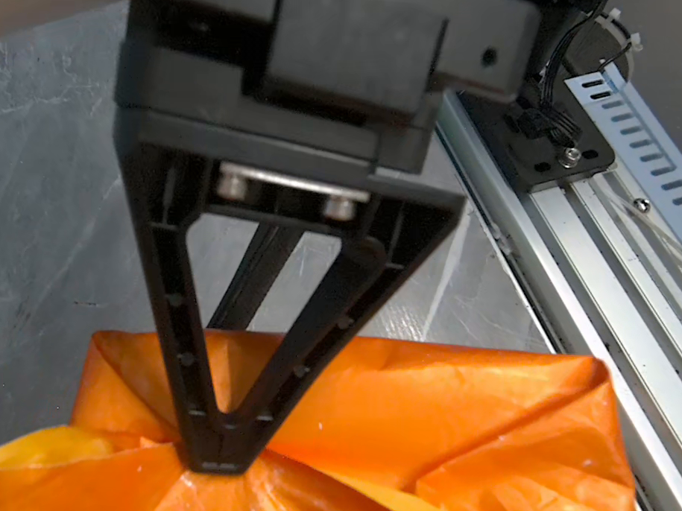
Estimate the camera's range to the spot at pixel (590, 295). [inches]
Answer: roughly 12.5 in
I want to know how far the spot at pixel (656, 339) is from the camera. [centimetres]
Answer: roughly 31.3 cm
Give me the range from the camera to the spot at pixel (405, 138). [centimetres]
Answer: roughly 9.6 cm
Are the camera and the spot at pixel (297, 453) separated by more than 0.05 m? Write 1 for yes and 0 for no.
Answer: 1
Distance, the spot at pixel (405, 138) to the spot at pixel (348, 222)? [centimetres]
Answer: roughly 1.8 cm
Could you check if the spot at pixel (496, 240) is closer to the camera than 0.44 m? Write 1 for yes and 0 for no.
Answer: 1
